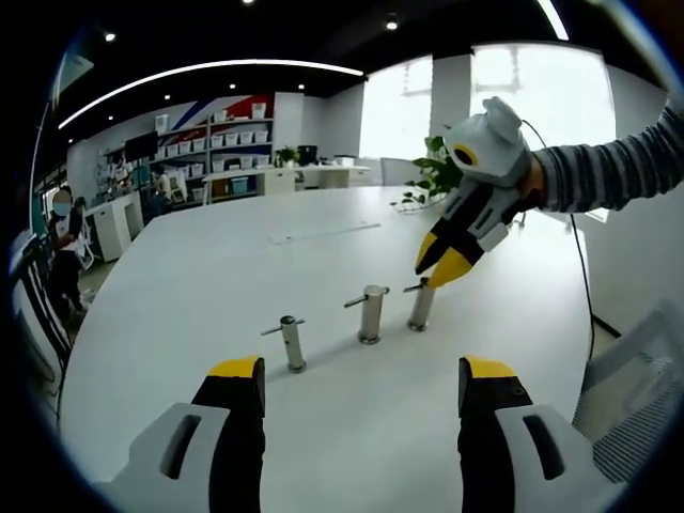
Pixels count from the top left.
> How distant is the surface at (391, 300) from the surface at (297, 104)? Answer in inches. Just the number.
223.8
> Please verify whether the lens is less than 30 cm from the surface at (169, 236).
no
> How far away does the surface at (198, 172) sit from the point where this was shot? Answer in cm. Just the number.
366.7
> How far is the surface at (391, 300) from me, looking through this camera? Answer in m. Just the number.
0.310
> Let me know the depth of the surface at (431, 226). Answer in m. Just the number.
0.651
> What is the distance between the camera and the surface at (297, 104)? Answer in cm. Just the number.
429.7
